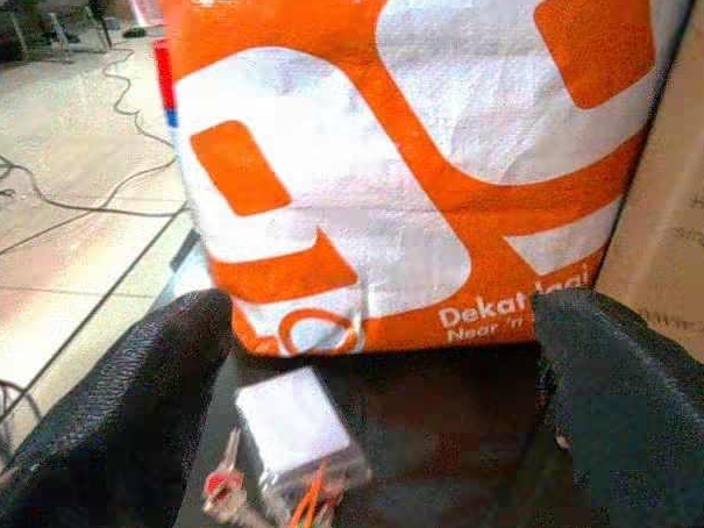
1. Point to the keys.
(241, 505)
